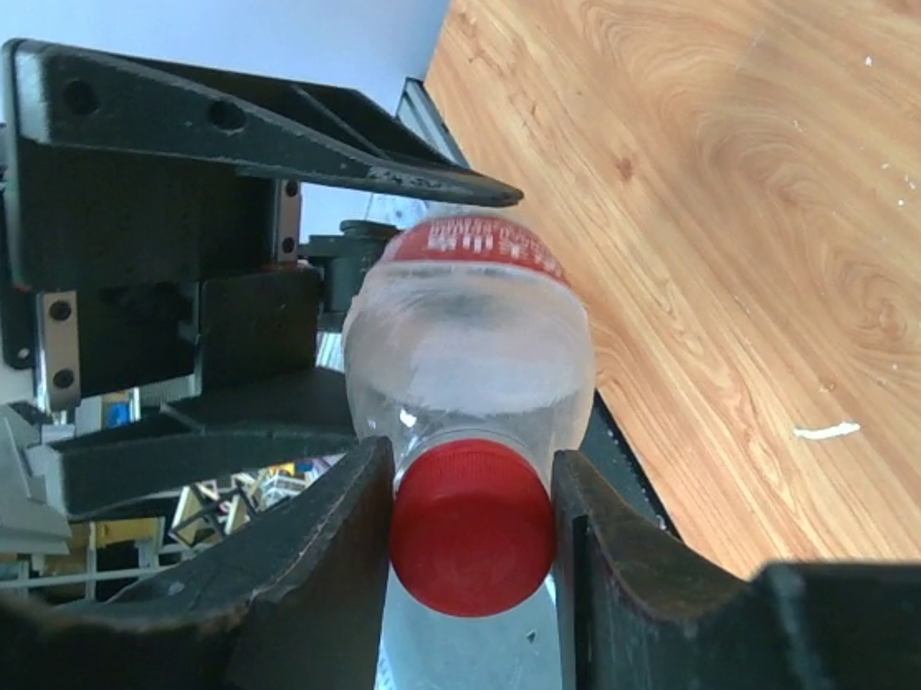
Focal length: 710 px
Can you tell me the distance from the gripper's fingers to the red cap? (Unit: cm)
about 2.5 cm
